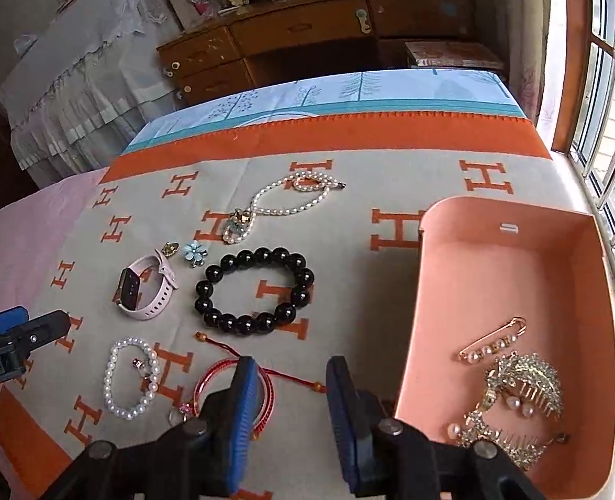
Question: Farther one, pixel (262, 26) or pixel (310, 120)?
A) pixel (310, 120)
B) pixel (262, 26)
Answer: B

Question: How far is pixel (290, 192) from me, looking through this camera?
A) 16 centimeters
B) 8 centimeters
C) 31 centimeters
D) 4 centimeters
Answer: C

Question: Distance to pixel (168, 44) exceeds distance to pixel (556, 210) by how much?
A) 119 centimeters
B) 83 centimeters
C) 58 centimeters
Answer: B

Question: What's the range from the camera to pixel (319, 335)?
A) 95 centimeters
B) 21 centimeters
C) 45 centimeters
Answer: B

Question: So how far away from us is pixel (443, 283) in this picture?
A) 13 centimeters
B) 21 centimeters
C) 9 centimeters
Answer: B

